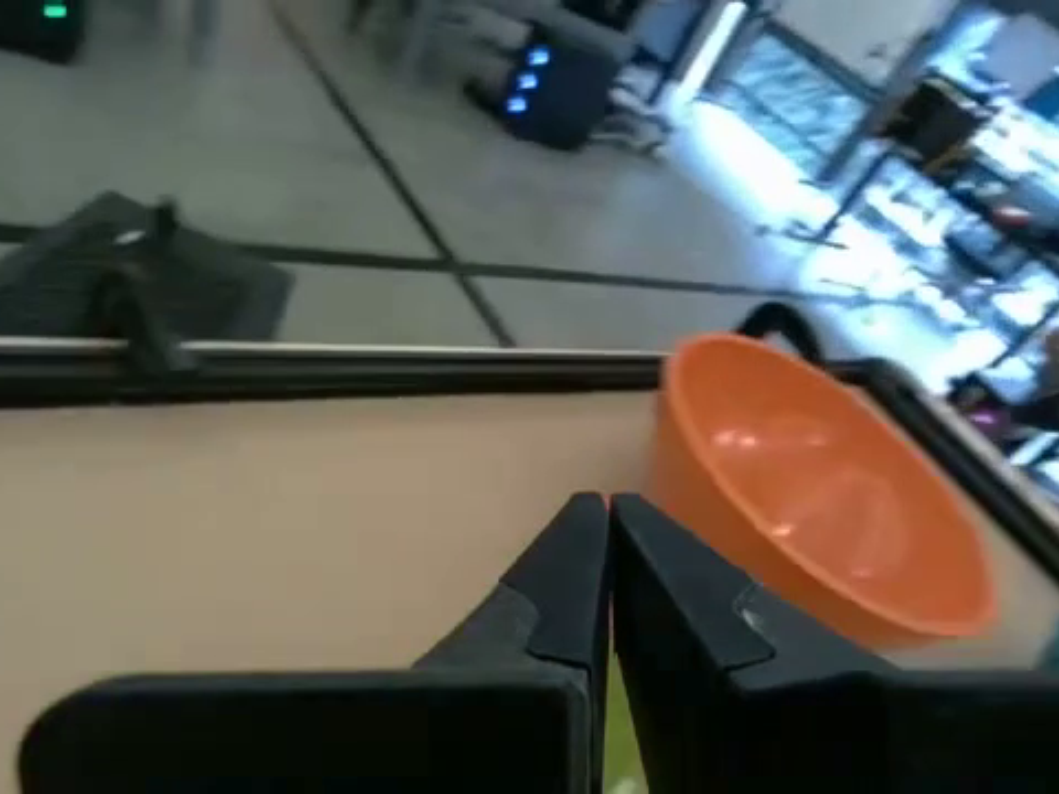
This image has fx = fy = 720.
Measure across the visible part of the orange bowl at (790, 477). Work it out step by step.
Physical size ≈ 18.9 cm
Edges: (663, 379), (987, 623)
Apparent size = √((987 - 663)² + (623 - 379)²) = 406 px
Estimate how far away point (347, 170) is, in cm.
165.1
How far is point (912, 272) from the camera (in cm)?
236.1
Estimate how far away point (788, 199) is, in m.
2.492
